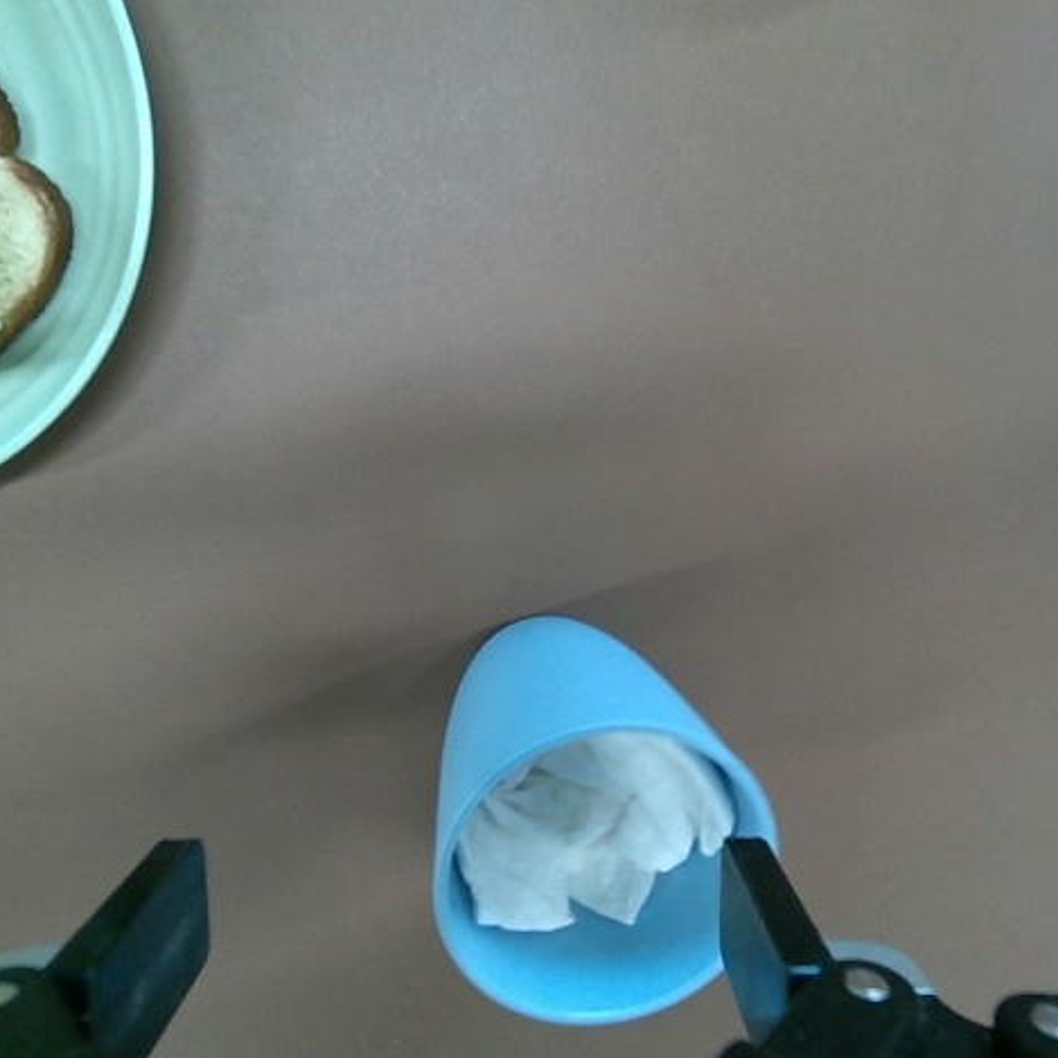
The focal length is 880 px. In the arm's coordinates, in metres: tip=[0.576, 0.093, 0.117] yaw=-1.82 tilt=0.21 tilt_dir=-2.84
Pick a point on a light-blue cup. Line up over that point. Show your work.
Light-blue cup: pixel (551, 684)
Going straight down, the gripper lands at: (459, 772)
Offset right in the image ≈ 0.024 m
Offset up in the image ≈ 0.006 m
Image right, in the arm's axes = (cos(yaw), sin(yaw)) = (cos(-1.82), sin(-1.82)) = (-0.247, -0.969)
Image up, in the arm's axes = (-sin(yaw), cos(yaw)) = (0.969, -0.247)
Move = offset right · image right + offset up · image up = 0.024 · (-0.247, -0.969) + 0.006 · (0.969, -0.247) = (0.000, -0.025) m
New position = tip + move = (0.576, 0.093) + (0.000, -0.025) = (0.576, 0.068) m
Distance to move = √(0.000² + (-0.025)²) = 0.025 m
Already lined up (within 0.02 m)? 0.025 ≥ 0.02, so no
